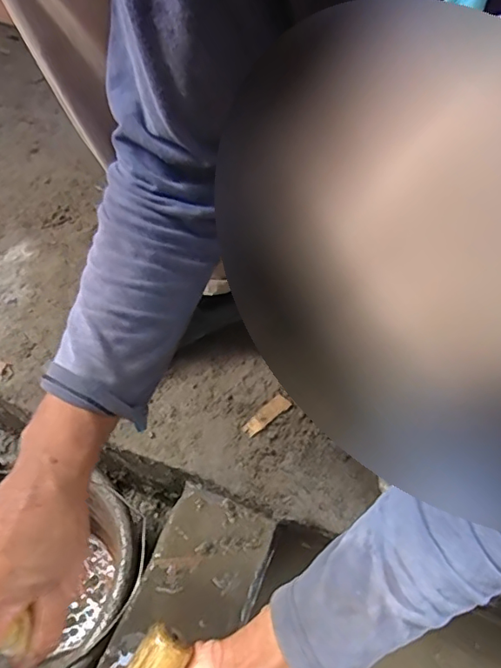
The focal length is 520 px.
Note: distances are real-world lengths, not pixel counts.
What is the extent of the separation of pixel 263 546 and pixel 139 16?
0.462 meters

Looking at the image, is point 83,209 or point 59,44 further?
point 83,209

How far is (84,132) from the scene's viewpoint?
1.359 ft

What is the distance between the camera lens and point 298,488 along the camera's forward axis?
1.732 ft

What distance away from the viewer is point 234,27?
0.268 metres

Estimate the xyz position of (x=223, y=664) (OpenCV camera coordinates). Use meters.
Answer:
(-0.018, 0.227, 0.360)

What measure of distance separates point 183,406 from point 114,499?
123 millimetres

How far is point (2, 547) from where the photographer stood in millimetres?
330

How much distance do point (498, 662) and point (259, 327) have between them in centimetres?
48.6

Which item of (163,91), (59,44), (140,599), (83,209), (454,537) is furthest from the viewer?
(83,209)

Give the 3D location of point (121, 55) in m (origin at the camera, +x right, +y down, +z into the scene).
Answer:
(-0.085, -0.183, 0.345)

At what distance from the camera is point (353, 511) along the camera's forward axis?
0.519 m

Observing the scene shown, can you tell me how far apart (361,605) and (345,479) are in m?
0.193

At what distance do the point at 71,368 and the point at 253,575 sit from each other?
0.289 m

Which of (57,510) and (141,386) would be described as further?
(141,386)

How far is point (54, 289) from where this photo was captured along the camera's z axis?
0.672 m

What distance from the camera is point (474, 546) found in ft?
1.104

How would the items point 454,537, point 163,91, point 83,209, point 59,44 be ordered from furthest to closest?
point 83,209 > point 59,44 > point 454,537 > point 163,91

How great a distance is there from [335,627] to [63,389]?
0.798 feet

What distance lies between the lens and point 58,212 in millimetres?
755

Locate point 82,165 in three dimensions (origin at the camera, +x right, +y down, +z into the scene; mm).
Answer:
(-265, -265, 823)

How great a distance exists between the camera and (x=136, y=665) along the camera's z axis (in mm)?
358
